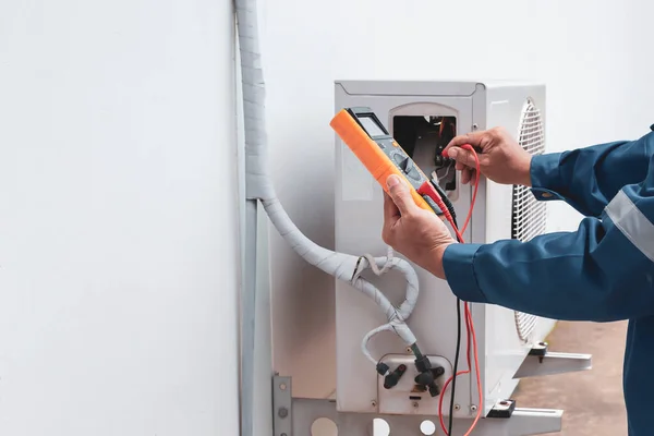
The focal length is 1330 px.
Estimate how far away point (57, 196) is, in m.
1.456
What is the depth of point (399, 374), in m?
1.986
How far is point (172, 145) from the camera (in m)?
1.704
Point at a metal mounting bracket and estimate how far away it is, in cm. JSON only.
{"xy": [552, 363], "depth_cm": 251.1}
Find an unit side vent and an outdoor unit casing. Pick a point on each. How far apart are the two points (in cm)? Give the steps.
Unit side vent: at (527, 203), depth ≈ 229.2 cm
Outdoor unit casing: at (433, 290), depth ≈ 199.4 cm
Gap across the image ≈ 22.8 cm
Depth gap = 229.2 - 199.4 = 29.8 cm
Straight-line distance = √(gap across the image² + depth gap²) = √(22.8² + 29.8²) = 37.5 cm
